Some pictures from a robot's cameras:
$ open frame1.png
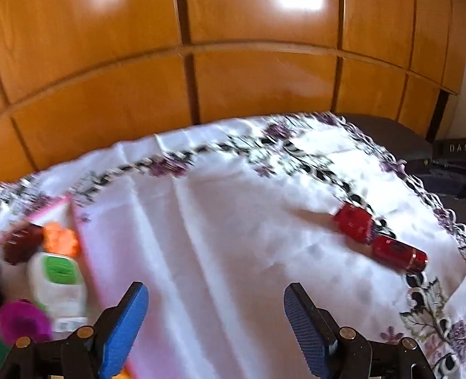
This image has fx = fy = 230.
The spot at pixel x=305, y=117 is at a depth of 49 centimetres.
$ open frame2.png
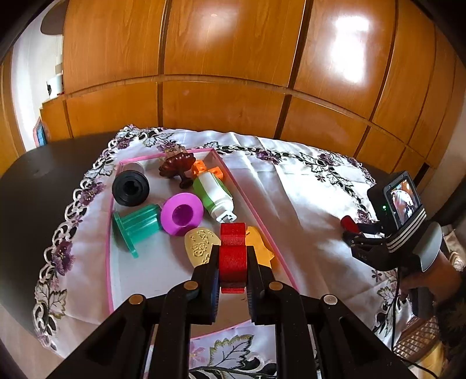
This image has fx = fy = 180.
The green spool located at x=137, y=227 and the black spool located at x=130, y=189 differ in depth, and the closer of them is the green spool.
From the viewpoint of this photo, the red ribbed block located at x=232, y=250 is 10 centimetres away.
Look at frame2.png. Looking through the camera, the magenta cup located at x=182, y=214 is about 22 centimetres away.
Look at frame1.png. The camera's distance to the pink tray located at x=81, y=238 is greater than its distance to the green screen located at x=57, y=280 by 5 centimetres.
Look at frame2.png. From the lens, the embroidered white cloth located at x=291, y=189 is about 35 centimetres away.
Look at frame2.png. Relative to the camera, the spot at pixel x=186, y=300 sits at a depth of 6 centimetres.
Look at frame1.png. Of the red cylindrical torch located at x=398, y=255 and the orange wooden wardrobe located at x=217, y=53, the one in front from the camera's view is the red cylindrical torch.
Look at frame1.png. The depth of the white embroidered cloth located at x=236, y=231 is 25 centimetres.
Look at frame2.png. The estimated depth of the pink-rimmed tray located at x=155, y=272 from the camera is 19 centimetres.
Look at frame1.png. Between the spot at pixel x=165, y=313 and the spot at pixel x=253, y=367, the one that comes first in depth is the spot at pixel x=253, y=367.
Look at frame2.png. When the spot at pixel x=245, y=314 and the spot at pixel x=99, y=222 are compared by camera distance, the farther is the spot at pixel x=99, y=222.
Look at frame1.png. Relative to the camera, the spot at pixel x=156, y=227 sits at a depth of 25 centimetres.
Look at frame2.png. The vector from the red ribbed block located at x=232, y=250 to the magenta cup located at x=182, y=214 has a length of 14 centimetres.
